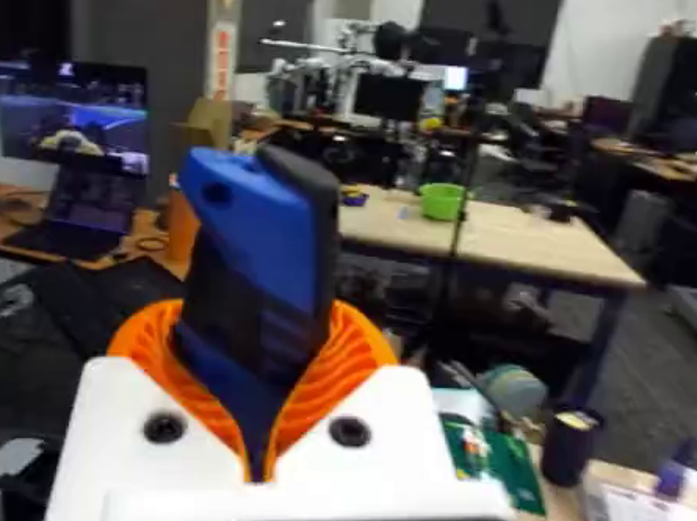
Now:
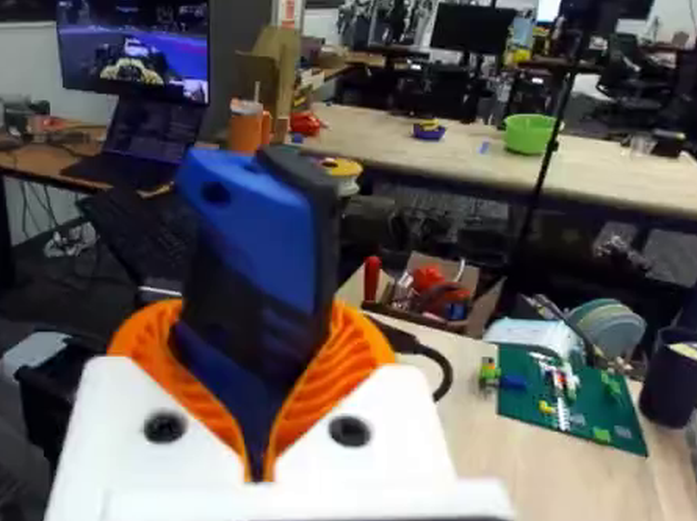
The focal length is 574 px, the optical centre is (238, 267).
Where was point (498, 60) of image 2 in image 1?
[413, 126]
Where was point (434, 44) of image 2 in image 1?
[356, 110]
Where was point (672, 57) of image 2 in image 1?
[563, 124]
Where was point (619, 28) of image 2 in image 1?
[516, 97]
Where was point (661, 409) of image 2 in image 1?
[556, 471]
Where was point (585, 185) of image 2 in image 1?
[492, 250]
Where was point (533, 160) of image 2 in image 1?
[447, 226]
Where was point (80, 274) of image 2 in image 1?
[16, 336]
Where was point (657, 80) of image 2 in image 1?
[550, 145]
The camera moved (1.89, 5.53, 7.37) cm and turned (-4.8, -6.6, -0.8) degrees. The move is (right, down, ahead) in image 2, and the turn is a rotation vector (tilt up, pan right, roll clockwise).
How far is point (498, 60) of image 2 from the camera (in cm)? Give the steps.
In image 1: (413, 126)
Lens distortion: small
With the camera's turn undone = (413, 126) rotated by (4.8, 6.6, 0.8) degrees = (496, 69)
Disparity in y = 69 − 60 = 9 px, too small to triangulate
Depth ≈ 488.5 cm
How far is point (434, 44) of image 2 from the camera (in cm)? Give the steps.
In image 1: (356, 110)
Lens distortion: small
With the camera's turn undone = (356, 110) rotated by (4.8, 6.6, 0.8) degrees = (434, 53)
Disparity in y = 53 − 44 = 9 px, too small to triangulate
Depth ≈ 506.3 cm
